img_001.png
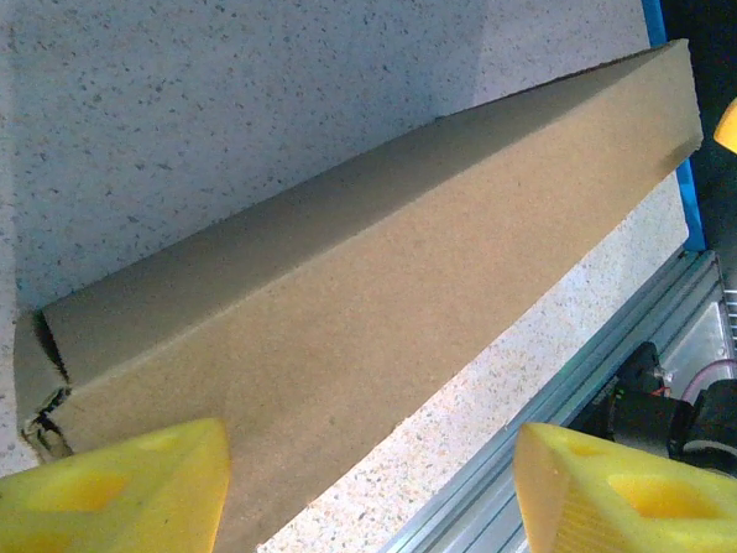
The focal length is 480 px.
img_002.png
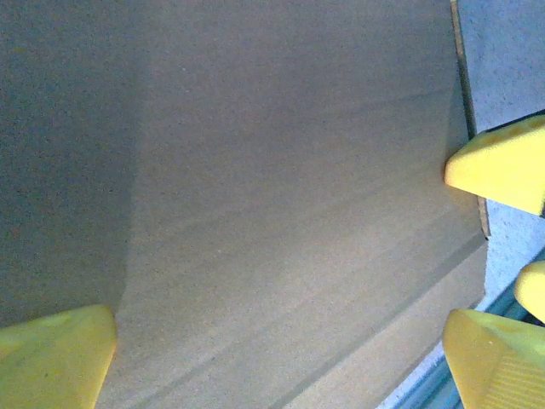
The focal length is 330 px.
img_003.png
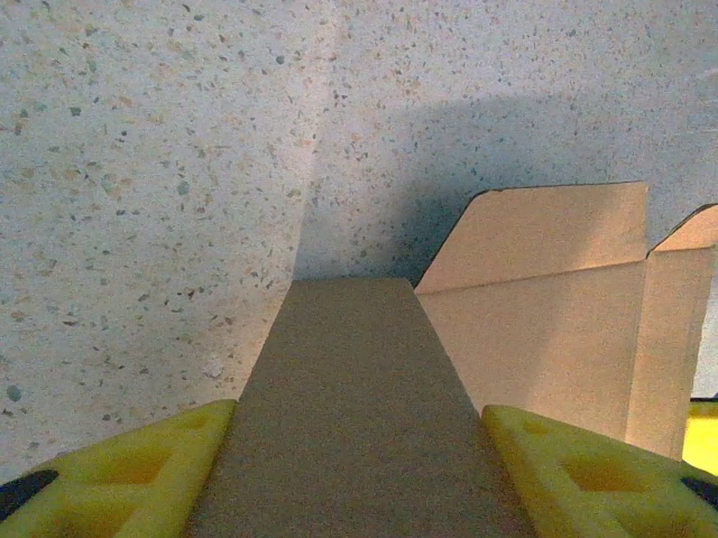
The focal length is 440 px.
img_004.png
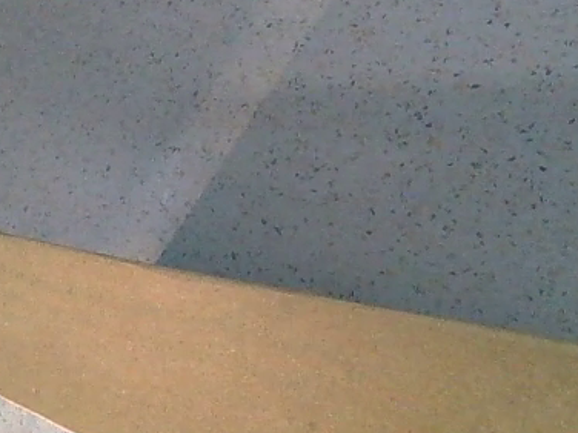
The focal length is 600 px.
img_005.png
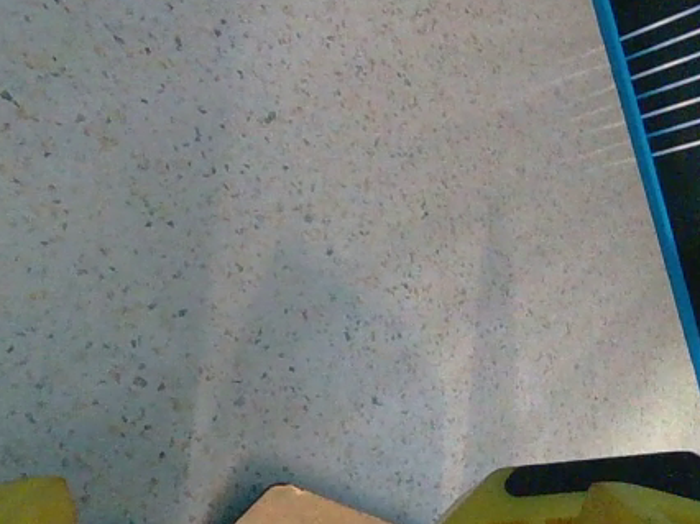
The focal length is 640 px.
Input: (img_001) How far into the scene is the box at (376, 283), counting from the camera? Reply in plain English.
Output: 4.6 inches or so.
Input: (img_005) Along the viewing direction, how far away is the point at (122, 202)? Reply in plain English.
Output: Around 8.3 inches.
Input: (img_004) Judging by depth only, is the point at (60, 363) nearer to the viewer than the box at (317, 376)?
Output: No.
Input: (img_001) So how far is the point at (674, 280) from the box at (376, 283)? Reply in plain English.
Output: About 24.0 inches apart.
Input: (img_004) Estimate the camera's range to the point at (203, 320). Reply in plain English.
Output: Looks like 5.6 inches.
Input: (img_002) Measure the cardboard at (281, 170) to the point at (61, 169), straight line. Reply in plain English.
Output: Somewhere around 2.9 inches.
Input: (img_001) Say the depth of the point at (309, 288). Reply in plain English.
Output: 4.2 inches.
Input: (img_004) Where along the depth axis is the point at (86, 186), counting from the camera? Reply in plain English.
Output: 16.9 inches or so.
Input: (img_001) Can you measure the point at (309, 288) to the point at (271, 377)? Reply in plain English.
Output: They're about 0.8 inches apart.
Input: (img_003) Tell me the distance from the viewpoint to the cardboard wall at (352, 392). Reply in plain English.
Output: Approximately 3.8 inches.
